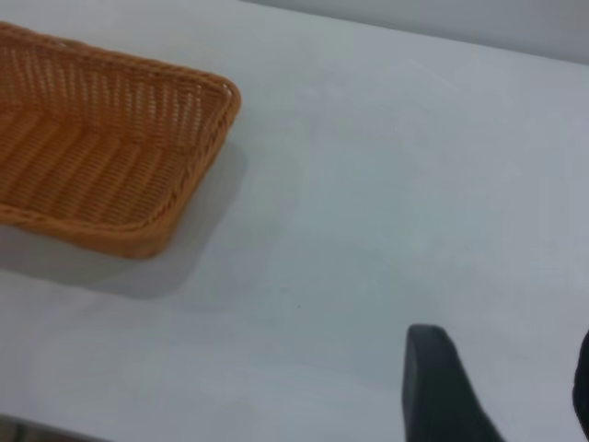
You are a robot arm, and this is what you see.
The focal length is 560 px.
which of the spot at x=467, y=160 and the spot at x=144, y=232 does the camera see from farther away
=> spot at x=467, y=160
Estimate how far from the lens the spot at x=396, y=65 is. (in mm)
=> 675
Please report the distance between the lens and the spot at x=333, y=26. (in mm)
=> 714
